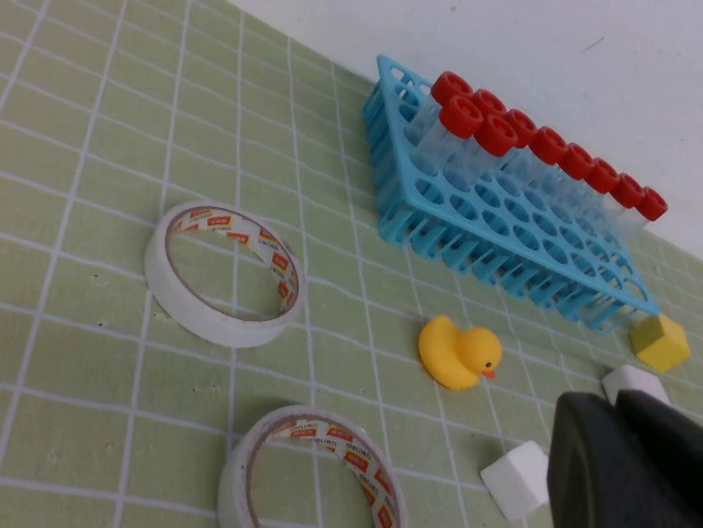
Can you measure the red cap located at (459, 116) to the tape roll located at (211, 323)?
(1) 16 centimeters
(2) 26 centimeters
2
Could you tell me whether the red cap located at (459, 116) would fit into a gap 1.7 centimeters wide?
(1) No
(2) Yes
1
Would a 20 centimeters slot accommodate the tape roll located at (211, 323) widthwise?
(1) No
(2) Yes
2
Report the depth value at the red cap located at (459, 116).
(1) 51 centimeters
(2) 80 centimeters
1
